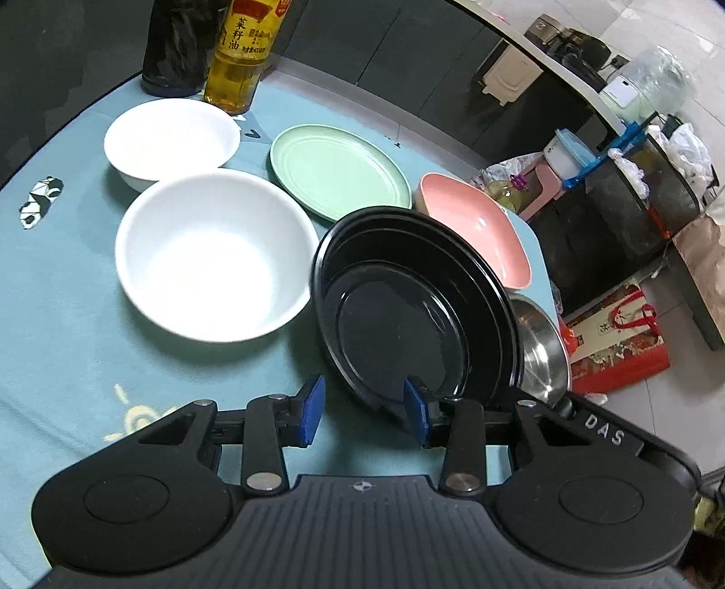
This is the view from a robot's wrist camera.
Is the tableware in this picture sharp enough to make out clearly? Yes, the tableware is clear and reasonably sharp.
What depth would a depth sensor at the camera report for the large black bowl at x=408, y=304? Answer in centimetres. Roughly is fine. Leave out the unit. 26
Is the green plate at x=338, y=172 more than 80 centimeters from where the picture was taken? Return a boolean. false
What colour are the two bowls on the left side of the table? White
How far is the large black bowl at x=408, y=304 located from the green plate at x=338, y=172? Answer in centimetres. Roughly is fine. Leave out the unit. 15
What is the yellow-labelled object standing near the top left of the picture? Bottle
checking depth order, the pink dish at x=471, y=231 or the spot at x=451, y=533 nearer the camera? spot at x=451, y=533
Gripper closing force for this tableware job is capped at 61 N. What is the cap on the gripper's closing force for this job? 61 N
